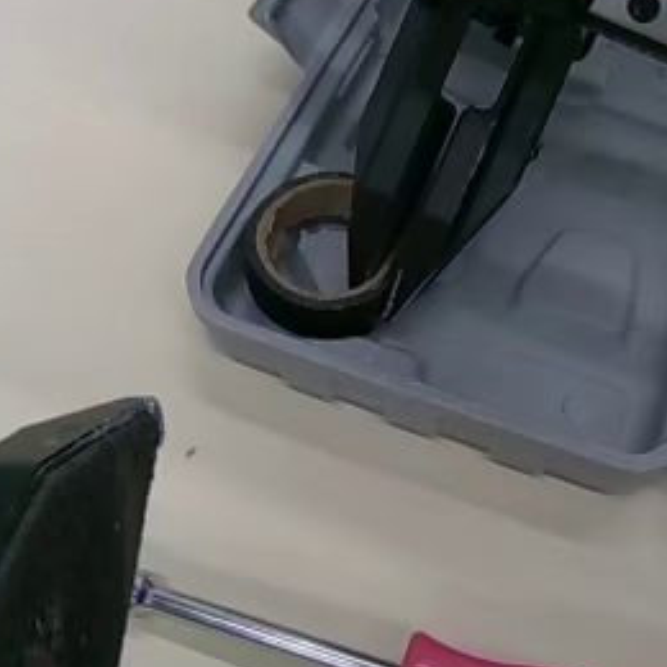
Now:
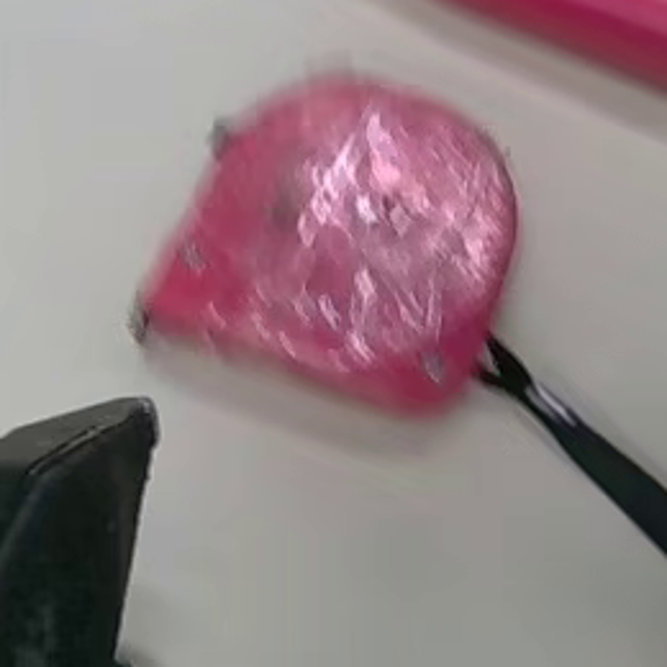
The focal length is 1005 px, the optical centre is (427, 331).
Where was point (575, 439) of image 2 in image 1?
out of view
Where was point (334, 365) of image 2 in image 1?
out of view
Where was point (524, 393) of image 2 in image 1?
out of view
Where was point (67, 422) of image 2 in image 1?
on the gripper
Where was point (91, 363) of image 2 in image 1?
out of view
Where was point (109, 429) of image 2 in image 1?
on the gripper
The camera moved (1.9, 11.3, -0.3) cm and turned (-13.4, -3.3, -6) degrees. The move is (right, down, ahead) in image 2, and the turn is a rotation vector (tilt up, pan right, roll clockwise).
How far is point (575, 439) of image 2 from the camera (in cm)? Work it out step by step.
Match in image 1: out of view, so can't triangulate
Depth by eye ≈ 18.9 cm
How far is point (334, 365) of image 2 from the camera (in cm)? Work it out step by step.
Match in image 1: out of view, so can't triangulate
Depth by eye ≈ 17.6 cm
